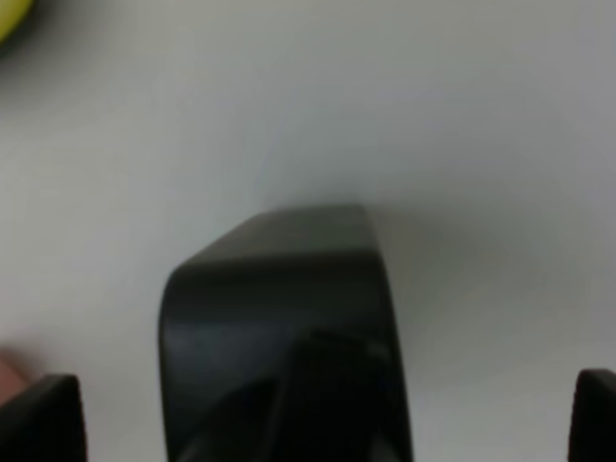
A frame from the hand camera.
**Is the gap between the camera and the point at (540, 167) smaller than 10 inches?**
yes

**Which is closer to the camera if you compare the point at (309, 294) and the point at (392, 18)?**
the point at (309, 294)

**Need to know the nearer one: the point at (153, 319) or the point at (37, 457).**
the point at (37, 457)

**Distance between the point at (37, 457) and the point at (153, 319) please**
3.8 inches

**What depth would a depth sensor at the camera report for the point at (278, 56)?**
7.2 inches

